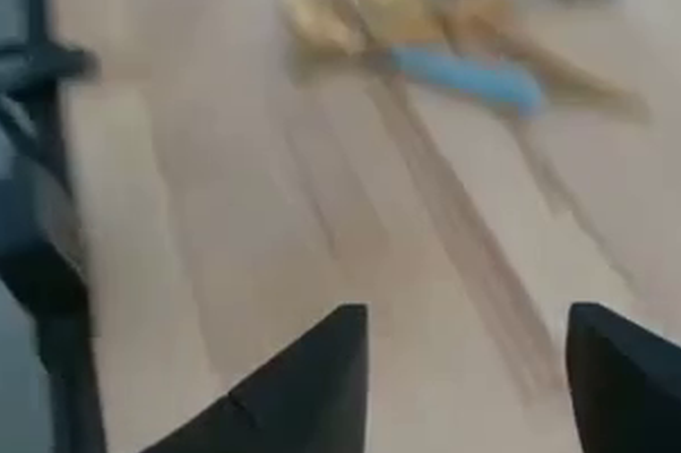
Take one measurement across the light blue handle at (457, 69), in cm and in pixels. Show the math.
Physical size ≈ 9.4 cm
Endpoints: (392, 49), (543, 96)
Size in the image = √((543 − 392)² + (96 − 49)²) = 158 px
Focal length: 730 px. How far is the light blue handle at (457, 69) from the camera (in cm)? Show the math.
Depth = focal length × physical size / size in the image = 730 × 9.4 / 158 = 43.4 cm
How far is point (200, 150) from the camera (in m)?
0.386
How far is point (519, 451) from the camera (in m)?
0.278
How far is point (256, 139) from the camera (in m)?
0.391
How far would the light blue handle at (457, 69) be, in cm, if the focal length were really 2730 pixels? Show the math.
Depth = focal length × physical size / size in the image = 2730 × 9.4 / 158 = 162.4 cm
